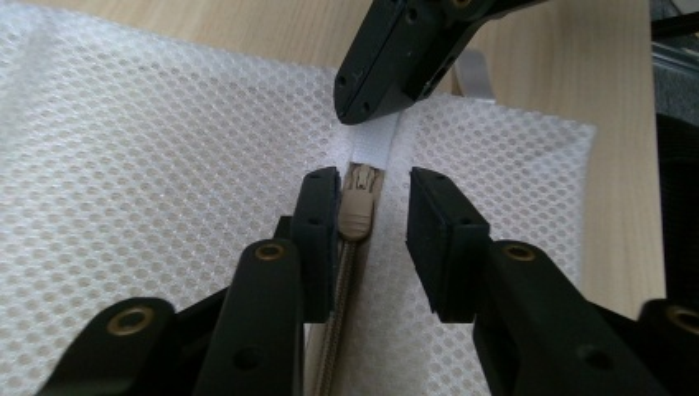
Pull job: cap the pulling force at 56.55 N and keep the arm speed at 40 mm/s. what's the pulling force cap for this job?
The pulling force is capped at 56.55 N.

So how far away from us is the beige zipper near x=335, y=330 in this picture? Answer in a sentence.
The distance between the lens and the beige zipper near x=335, y=330 is 0.104 metres.

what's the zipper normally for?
It's used to open and close the fabric item it's sewn into.

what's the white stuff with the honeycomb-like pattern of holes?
mesh fabric

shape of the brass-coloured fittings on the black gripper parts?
They are round and ring-like.

